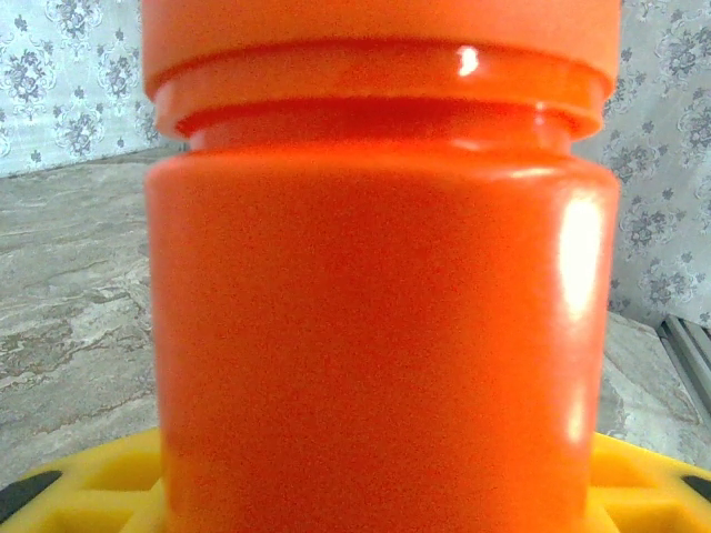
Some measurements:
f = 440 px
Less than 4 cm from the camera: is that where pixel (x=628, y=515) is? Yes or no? no
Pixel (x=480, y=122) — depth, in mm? around 46 mm
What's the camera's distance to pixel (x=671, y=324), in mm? around 561 mm
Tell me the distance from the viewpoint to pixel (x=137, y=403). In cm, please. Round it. around 25 cm
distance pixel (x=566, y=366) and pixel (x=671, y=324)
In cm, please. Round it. around 64 cm
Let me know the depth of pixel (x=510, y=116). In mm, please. around 47 mm
